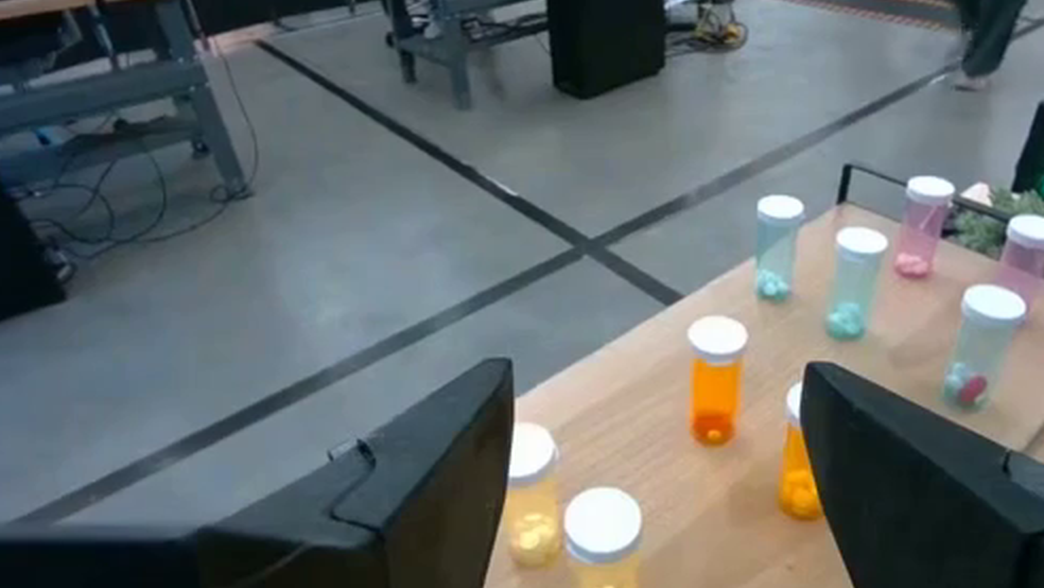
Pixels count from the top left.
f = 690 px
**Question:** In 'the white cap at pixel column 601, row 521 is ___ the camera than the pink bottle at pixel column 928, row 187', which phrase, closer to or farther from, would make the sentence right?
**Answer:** closer to

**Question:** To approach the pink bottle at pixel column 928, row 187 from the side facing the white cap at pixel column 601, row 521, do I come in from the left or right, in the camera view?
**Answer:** left

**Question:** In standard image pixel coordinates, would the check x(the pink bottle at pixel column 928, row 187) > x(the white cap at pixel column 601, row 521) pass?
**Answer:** yes

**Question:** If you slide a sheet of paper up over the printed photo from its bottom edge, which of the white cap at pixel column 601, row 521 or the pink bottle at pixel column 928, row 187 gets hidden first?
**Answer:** the white cap

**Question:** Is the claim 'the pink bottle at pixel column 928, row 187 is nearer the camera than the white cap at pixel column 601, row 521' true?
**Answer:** no

